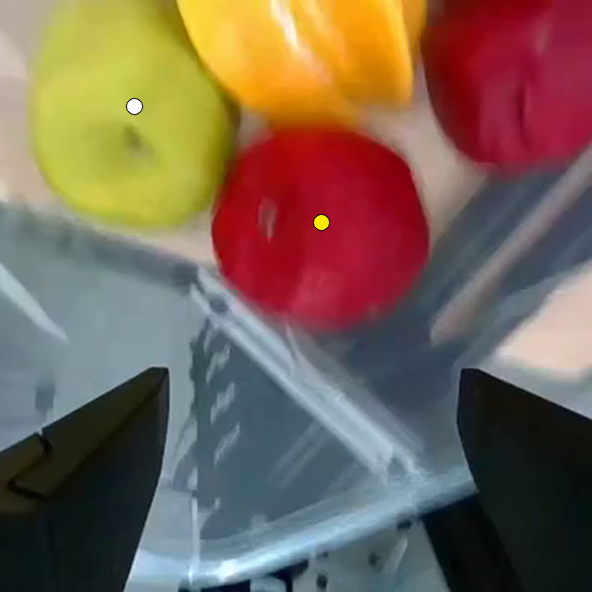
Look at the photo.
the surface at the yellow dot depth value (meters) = 0.15
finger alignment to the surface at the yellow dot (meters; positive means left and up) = (-0.01, 0.02)
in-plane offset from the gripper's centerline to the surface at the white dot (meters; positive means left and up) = (0.05, 0.05)
